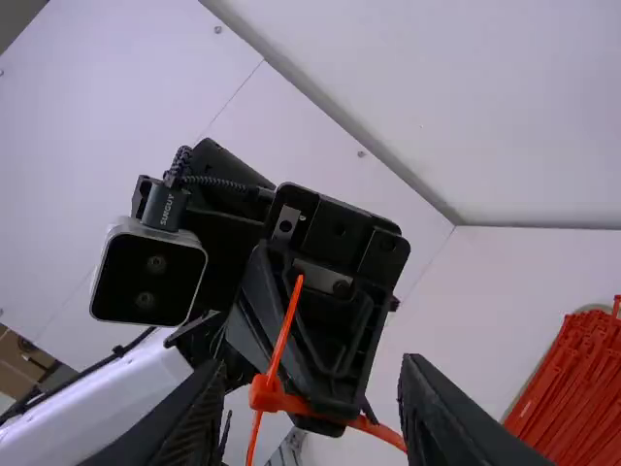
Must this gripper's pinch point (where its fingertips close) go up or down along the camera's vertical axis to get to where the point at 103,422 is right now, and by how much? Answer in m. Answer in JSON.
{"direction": "down", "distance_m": 0.101}

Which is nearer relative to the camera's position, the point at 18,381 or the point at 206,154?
the point at 206,154

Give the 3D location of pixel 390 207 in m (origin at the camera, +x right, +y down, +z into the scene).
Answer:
(0.188, -0.072, 0.911)

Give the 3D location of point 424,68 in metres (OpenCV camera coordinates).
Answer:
(0.180, -0.270, 0.604)

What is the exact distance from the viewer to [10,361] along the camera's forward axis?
2.29 meters

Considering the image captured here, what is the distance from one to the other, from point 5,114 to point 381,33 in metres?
0.73

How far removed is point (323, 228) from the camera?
0.18 m

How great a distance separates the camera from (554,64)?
45.2 cm

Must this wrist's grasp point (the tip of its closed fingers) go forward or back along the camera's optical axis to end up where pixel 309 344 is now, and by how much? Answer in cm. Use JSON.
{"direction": "forward", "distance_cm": 3.1}

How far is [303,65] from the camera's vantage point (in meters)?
0.86

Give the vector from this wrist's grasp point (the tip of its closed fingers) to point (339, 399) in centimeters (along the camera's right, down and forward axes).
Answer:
(0.7, 1.1, 1.3)

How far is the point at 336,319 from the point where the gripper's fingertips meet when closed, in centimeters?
6.8

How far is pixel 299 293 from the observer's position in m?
0.14

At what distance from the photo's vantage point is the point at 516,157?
62.6 cm

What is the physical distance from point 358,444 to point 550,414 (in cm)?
36.9

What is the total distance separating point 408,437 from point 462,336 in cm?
65.2

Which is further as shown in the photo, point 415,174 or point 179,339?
point 415,174

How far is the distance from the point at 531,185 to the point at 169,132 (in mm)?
711

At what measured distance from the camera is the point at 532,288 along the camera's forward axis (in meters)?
0.62

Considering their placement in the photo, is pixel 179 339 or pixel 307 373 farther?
pixel 179 339

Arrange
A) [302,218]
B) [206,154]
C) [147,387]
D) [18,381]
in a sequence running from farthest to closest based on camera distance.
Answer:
[18,381]
[147,387]
[206,154]
[302,218]

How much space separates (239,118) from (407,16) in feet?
1.37

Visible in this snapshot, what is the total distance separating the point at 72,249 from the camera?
76.6cm

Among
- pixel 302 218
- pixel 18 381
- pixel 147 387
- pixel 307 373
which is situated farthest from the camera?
pixel 18 381

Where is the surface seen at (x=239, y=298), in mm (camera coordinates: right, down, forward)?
(-32, 27, 169)

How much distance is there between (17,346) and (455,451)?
9.657 ft

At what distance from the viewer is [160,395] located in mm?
272
